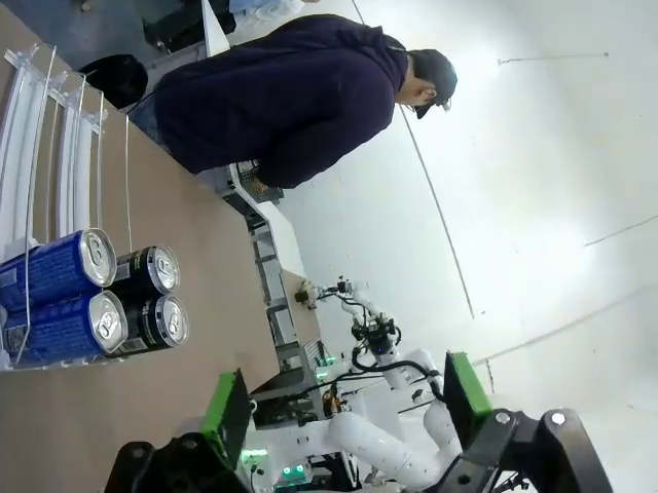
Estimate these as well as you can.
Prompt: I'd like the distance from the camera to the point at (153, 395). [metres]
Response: The point at (153, 395) sits about 0.507 m away.

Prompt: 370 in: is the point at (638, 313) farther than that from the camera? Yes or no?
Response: no

